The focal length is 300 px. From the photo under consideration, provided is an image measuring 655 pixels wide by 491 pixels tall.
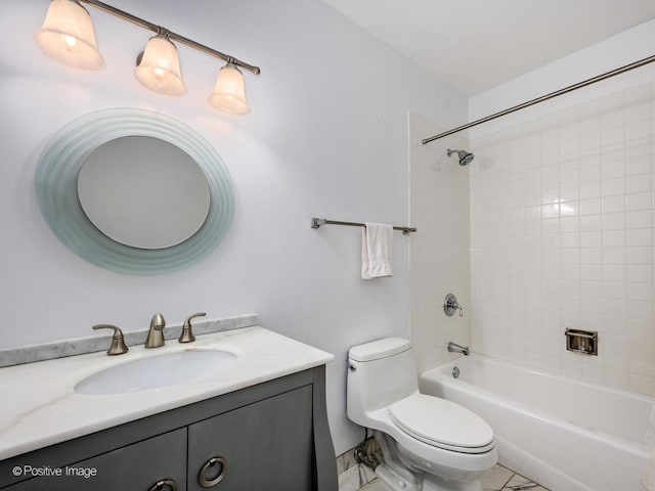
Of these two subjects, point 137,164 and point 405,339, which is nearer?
point 137,164

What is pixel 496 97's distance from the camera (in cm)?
234

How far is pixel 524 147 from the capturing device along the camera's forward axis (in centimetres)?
220

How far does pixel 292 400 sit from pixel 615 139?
2.34 m

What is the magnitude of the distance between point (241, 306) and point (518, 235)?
205 cm

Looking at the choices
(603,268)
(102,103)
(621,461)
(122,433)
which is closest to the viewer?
(122,433)

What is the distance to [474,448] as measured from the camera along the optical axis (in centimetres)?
117

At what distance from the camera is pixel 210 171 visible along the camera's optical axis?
1163mm

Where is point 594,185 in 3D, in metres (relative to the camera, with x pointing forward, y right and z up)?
(1.87, 1.68, 0.38)

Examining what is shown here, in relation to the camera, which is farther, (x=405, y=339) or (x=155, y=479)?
(x=405, y=339)

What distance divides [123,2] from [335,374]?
1.75 meters

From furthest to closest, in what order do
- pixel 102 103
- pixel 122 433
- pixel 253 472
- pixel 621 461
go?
pixel 621 461 > pixel 102 103 > pixel 253 472 > pixel 122 433

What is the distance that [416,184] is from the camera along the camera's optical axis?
2031 millimetres

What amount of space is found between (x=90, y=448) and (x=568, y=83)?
290 cm

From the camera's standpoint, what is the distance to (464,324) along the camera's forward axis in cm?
238

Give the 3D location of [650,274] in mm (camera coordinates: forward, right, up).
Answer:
(1670, 1810, -163)

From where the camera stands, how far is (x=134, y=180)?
1.02m

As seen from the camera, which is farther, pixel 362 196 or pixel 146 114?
pixel 362 196

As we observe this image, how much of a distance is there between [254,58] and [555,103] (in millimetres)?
2041

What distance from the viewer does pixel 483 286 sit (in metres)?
2.38

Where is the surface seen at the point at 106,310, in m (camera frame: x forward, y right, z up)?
(0.96, -0.71, -0.21)

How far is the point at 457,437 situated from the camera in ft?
4.00

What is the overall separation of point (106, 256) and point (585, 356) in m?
2.61
